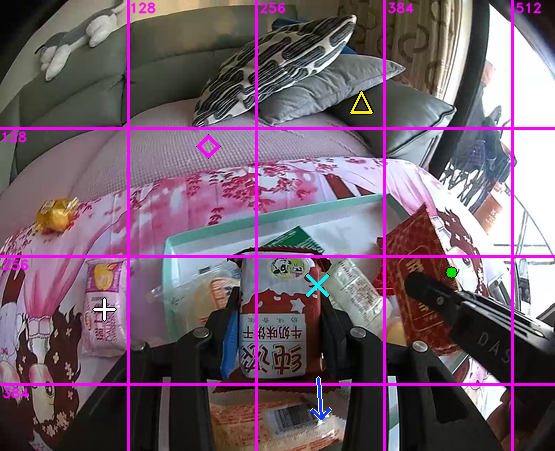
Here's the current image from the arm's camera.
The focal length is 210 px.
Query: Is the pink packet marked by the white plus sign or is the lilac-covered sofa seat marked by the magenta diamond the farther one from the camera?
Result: The lilac-covered sofa seat.
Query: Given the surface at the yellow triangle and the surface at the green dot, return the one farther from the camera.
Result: The surface at the yellow triangle.
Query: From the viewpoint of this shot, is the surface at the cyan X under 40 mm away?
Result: No.
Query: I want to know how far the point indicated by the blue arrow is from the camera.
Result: 102 mm.
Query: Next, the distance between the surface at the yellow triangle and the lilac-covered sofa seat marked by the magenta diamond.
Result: 400 mm.
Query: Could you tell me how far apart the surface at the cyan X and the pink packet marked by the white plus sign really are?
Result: 182 mm.
